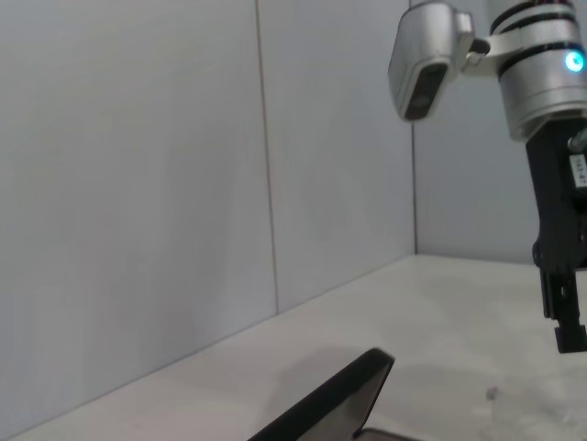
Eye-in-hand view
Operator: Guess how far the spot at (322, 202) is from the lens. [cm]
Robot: Around 78.9cm.
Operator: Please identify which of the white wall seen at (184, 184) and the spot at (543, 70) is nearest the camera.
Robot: The spot at (543, 70).
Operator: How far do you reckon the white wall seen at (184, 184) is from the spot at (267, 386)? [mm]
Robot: Around 223mm.
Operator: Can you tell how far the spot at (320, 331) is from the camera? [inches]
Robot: Around 25.9in.
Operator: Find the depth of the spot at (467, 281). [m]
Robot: Around 0.824m.
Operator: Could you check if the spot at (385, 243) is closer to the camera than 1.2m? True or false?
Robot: True.
